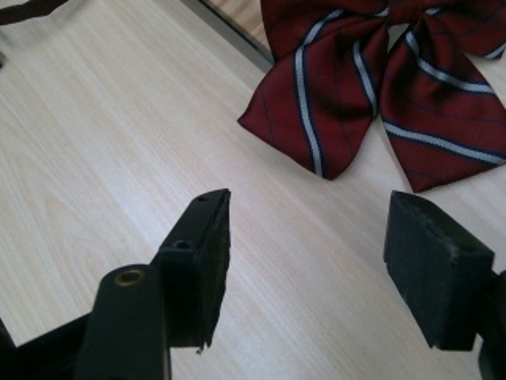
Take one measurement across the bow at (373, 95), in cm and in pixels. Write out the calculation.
Real size ≈ 12.6 cm
Endpoints: (253, 95), (495, 95)
Size in the image = 495 − 253 = 242 px
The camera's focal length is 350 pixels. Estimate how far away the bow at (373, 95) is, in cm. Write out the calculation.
Depth = focal length × real size ÷ size in the image = 350 × 12.6 ÷ 242 = 18.2 cm
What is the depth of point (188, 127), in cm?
21.6
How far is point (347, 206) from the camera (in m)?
0.19
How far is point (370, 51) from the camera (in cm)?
17.1
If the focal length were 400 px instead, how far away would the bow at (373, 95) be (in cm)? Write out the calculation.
Depth = focal length × real size ÷ size in the image = 400 × 12.6 ÷ 242 = 20.8 cm
